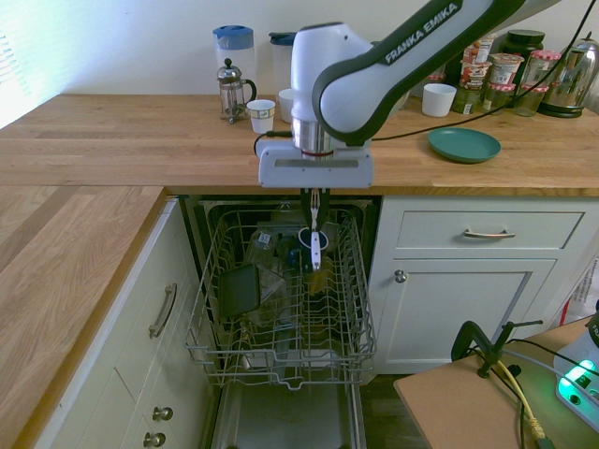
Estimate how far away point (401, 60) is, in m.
0.410
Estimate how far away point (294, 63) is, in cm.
54.7
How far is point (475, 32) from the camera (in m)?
0.379
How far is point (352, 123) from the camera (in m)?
0.453
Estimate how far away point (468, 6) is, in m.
0.371
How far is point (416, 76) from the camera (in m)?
0.413
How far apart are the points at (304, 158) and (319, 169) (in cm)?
3.2
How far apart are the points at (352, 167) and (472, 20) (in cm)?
29.8
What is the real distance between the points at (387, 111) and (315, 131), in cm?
15.5
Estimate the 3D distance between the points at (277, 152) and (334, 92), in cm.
20.0
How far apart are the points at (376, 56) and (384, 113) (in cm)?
6.4
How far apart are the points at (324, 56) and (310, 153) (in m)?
0.151
